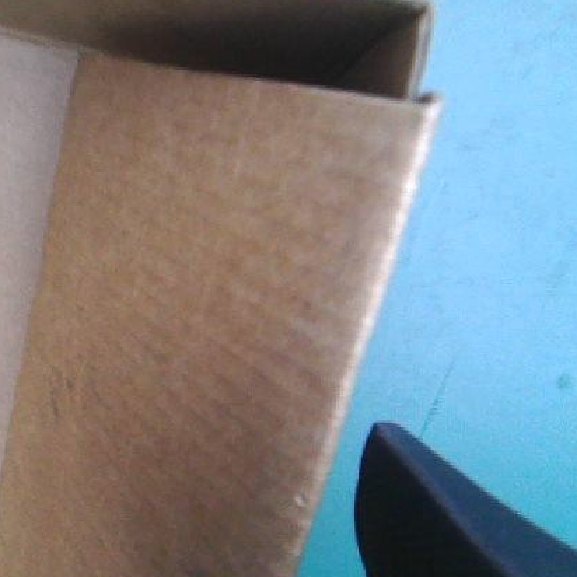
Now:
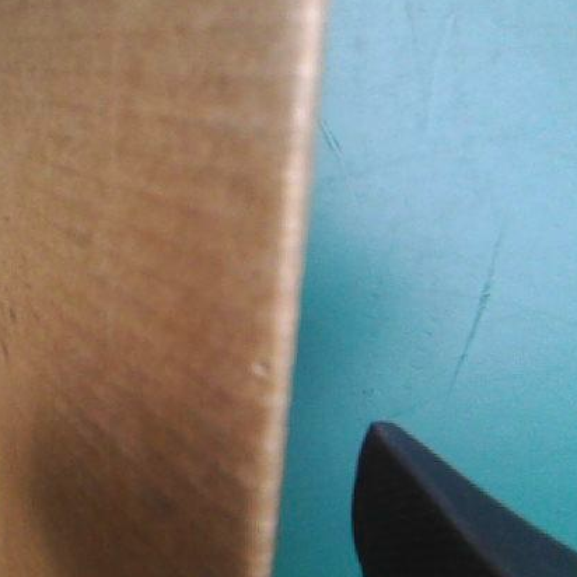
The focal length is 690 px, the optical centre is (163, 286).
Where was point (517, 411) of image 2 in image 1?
hidden
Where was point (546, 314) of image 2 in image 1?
[481, 429]
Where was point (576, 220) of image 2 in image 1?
[515, 358]
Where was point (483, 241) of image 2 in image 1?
[441, 363]
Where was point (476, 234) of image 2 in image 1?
[436, 357]
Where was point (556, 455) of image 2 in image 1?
hidden
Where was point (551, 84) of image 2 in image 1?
[512, 248]
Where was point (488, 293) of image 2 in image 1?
[438, 405]
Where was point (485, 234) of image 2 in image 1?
[443, 358]
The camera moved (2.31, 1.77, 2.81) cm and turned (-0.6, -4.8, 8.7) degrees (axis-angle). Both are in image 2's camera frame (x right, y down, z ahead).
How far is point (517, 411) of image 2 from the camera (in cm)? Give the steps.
Same point in image 1: hidden, so can't triangulate
Depth ≈ 17.6 cm
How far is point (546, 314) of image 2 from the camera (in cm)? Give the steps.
Same point in image 1: (481, 429)
Lens distortion: small
Corrected for the turn = (481, 429) rotated by (0.6, 4.8, -8.7) degrees = (572, 371)
Disparity in y = 371 - 314 = 57 px
Pixels from centre = 371 - 286 = 85 px
Depth = (focal length · move down - pixels from centre · move ahead) / disparity = (690 · 1.77 - 85 · 2.81) / 57 = (1221.3 - 238.85) / 57 = 982.45 / 57 = 17.2 cm
